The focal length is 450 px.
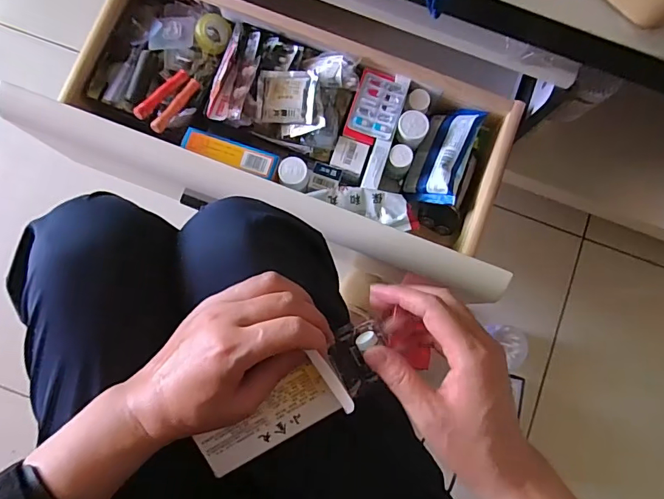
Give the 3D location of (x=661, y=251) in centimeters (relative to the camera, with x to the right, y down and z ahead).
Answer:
(67.4, 0.3, 92.5)

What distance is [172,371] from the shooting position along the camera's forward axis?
0.935 ft

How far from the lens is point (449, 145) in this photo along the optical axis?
578 mm

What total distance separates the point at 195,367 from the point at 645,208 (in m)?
0.972

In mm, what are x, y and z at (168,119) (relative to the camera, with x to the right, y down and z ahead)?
(-203, -161, 560)

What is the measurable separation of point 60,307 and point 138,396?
9.0cm

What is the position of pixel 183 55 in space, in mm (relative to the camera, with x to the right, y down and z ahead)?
(-194, -255, 594)

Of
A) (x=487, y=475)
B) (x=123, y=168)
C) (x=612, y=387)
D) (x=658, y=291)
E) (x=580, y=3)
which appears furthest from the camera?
(x=612, y=387)

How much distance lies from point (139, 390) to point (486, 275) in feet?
1.172

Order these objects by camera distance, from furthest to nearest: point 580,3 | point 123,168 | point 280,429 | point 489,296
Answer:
point 123,168 → point 489,296 → point 580,3 → point 280,429

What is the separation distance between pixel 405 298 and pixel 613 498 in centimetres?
115.3

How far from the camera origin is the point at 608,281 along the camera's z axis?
3.349 feet

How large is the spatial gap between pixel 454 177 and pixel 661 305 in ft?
2.320

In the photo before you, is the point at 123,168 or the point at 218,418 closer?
the point at 218,418

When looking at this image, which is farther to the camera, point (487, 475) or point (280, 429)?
point (280, 429)

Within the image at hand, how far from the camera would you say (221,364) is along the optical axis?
10.62 inches

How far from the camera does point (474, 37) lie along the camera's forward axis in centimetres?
52.4

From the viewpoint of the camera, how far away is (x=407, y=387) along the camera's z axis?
287mm

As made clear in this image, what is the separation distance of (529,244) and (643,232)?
27.7 cm

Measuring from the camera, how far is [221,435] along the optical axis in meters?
0.325

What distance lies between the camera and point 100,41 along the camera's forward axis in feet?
1.887

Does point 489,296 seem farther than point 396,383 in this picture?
Yes

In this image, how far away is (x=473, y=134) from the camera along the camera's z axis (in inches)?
22.80
